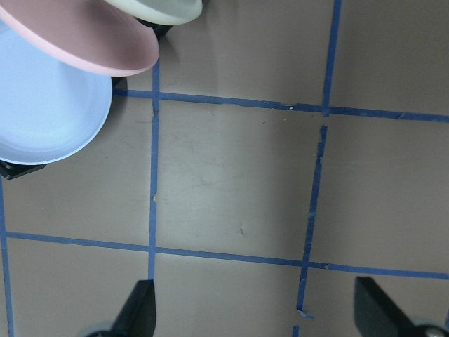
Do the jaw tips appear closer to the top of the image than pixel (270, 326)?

Yes

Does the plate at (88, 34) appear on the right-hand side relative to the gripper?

No

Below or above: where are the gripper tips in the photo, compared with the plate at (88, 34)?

Below

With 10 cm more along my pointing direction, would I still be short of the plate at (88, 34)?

Yes

